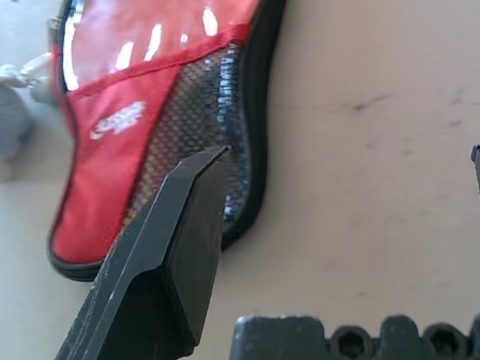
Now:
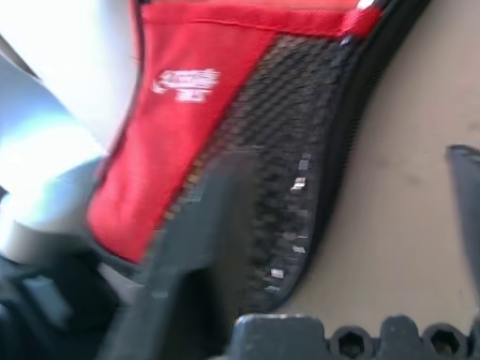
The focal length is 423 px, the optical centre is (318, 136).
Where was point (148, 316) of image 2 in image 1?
on the gripper
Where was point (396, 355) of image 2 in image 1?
on the gripper
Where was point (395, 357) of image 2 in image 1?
on the gripper
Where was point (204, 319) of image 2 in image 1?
on the gripper
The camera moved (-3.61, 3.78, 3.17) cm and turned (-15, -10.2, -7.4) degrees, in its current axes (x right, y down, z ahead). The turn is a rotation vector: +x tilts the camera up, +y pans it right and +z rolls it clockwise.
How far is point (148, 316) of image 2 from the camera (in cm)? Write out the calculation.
Same point in image 1: it moves with the camera, so can't triangulate
Depth by eye ≈ 7.2 cm
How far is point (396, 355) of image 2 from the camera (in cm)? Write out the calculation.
Same point in image 1: it moves with the camera, so can't triangulate
Depth by eye ≈ 6.2 cm
